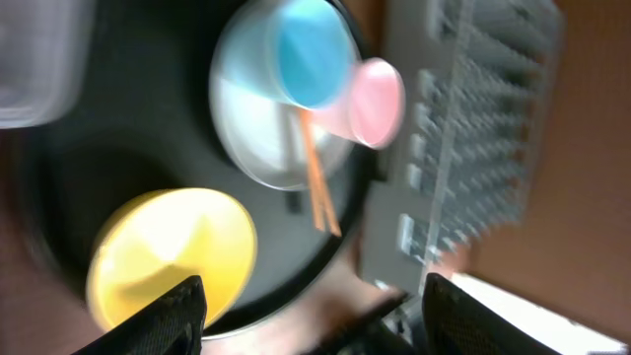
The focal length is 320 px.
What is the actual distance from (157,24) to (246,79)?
7.5 cm

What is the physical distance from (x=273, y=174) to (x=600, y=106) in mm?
757

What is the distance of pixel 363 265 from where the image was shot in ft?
1.634

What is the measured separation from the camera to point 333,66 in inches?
9.99

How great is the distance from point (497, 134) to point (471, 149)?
4.02 inches

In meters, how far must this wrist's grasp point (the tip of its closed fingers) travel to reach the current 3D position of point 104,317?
0.184

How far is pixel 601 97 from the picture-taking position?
0.677 meters

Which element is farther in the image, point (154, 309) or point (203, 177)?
point (203, 177)

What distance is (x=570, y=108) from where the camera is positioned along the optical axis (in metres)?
0.713

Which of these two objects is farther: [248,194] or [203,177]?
[248,194]

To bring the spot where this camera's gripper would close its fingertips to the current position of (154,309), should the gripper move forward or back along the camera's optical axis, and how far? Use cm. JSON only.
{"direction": "back", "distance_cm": 2.4}

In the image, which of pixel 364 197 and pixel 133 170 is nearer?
pixel 133 170

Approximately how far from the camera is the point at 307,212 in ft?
1.274

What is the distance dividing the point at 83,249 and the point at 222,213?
101mm

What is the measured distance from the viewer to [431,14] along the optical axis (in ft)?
1.270

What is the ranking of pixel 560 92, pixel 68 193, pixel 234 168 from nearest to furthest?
1. pixel 68 193
2. pixel 234 168
3. pixel 560 92

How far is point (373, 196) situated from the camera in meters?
0.471

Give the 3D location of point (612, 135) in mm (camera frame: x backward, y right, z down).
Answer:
(-670, 627, -90)

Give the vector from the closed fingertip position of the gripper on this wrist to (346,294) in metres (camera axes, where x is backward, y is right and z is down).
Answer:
(-0.396, 0.048, 0.145)

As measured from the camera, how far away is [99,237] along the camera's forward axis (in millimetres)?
236

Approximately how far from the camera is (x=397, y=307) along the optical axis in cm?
59.4

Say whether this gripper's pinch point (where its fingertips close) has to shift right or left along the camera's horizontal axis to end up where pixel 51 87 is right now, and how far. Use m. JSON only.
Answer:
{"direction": "left", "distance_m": 0.101}

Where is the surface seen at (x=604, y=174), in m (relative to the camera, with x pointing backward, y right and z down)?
(-0.682, 0.622, -0.009)

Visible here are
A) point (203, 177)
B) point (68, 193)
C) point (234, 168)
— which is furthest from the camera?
point (234, 168)

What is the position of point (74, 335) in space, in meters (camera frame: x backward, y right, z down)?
(-0.242, -0.185, 0.120)

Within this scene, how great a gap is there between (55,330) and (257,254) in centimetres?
17.4

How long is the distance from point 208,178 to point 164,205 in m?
0.045
